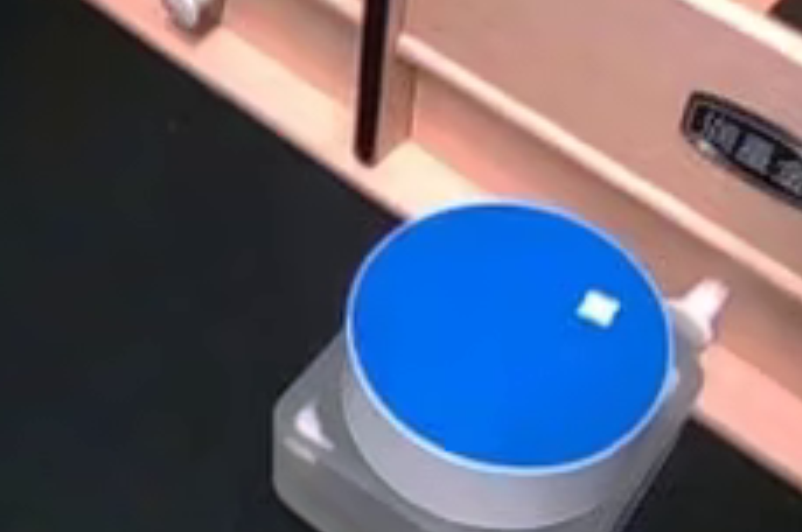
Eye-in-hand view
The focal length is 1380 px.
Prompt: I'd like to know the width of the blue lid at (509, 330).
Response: 2.1 in

